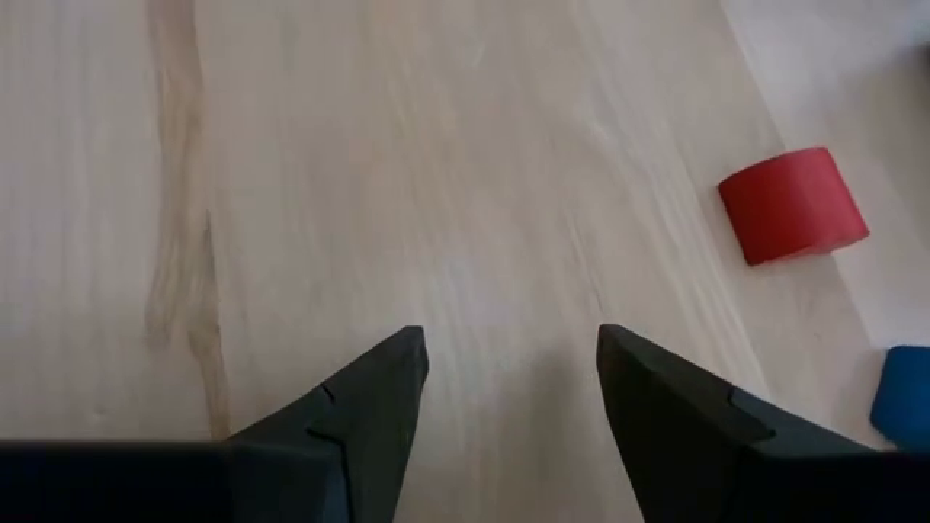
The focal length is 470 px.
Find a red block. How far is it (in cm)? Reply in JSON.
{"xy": [792, 205], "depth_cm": 13.8}
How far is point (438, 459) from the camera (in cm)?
10.3
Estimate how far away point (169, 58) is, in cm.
11.5
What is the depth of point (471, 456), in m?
0.105
